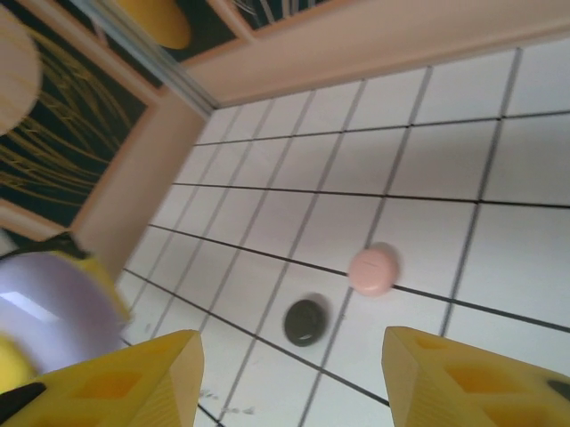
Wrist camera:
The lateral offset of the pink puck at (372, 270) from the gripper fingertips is eighty-three millimetres to the right.
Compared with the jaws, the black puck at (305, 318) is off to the right.
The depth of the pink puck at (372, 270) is three hundred forty-five millimetres.
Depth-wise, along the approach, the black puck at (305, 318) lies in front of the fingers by two hundred fourteen millimetres.
